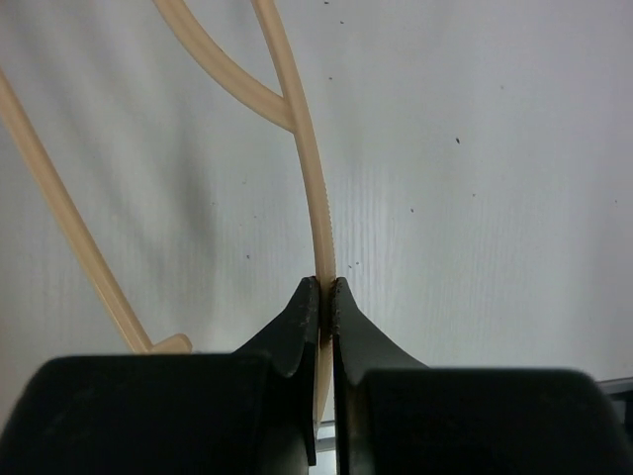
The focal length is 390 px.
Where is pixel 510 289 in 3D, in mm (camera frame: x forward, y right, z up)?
(300, 148, -40)

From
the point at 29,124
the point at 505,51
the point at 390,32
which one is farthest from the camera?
the point at 505,51

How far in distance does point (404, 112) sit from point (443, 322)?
0.154 meters

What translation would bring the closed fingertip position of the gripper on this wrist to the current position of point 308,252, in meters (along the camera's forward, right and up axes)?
(0.105, -0.010, 0.010)

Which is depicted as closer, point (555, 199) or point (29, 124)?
point (29, 124)

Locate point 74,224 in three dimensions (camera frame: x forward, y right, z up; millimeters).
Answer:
(214, -138, 8)

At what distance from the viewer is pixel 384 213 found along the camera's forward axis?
265 millimetres

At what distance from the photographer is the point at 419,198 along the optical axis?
27.0 cm

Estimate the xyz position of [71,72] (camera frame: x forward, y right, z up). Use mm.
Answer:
(207, -136, 90)

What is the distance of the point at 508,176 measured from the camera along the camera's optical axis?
288mm

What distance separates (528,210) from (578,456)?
30.5 centimetres

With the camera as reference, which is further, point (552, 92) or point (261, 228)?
point (552, 92)

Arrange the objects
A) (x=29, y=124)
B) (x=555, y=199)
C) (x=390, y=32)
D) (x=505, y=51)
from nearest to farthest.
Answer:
1. (x=29, y=124)
2. (x=390, y=32)
3. (x=505, y=51)
4. (x=555, y=199)

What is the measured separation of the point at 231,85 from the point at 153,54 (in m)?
0.046

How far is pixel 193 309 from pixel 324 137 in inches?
5.35

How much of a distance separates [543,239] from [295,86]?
224 mm

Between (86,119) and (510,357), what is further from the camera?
(510,357)

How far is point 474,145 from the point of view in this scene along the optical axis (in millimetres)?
278

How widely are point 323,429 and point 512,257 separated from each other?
0.238 m

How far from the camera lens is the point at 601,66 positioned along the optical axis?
30.0 centimetres

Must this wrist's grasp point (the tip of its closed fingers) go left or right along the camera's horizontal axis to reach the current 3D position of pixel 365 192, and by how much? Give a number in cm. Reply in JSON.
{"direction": "right", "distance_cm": 2.8}

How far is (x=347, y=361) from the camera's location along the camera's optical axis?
0.073 meters

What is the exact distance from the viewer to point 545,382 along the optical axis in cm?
3.2

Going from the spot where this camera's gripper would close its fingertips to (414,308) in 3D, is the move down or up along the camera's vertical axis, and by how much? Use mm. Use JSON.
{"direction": "down", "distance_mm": 31}

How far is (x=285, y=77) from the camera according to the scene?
23.3 centimetres

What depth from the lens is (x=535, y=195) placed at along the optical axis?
296 millimetres

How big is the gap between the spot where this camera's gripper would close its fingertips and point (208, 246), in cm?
11.3
